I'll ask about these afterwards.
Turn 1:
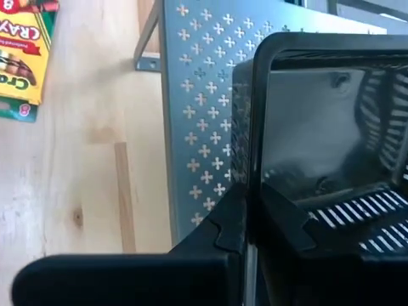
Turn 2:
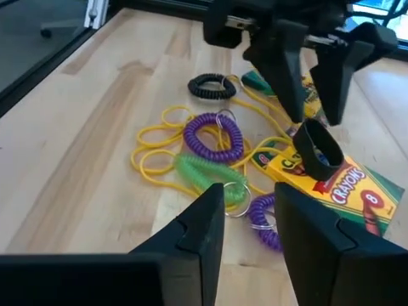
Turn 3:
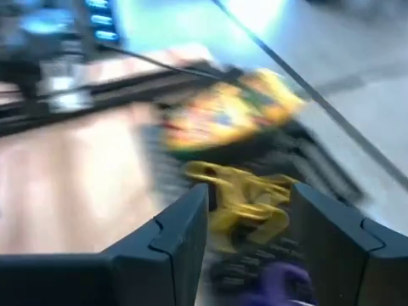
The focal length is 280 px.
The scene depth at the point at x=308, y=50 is 224.0 cm.
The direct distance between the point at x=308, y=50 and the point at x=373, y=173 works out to 124.2 cm.
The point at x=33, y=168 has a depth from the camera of 49.8 cm.
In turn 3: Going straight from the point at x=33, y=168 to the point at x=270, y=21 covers 256.3 cm.
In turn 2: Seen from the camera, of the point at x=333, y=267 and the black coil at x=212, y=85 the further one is the black coil at x=212, y=85.
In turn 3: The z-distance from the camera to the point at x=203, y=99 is 35.2 cm.
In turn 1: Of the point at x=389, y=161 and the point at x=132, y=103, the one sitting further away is the point at x=132, y=103.
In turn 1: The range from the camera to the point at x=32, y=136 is 25.5 cm.
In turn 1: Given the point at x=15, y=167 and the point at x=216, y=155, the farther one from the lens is the point at x=15, y=167.
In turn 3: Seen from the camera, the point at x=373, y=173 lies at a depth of 146.1 cm.
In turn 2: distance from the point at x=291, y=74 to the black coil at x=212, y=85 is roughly 12.0 cm
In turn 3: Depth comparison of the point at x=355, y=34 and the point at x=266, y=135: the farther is the point at x=355, y=34.
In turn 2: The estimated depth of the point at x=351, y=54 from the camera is 23.3 cm.
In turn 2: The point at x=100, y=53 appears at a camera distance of 33.8 cm.
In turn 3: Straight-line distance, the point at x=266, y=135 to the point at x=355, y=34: 270.5 cm.
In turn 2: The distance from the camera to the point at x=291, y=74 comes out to 21.0 cm.
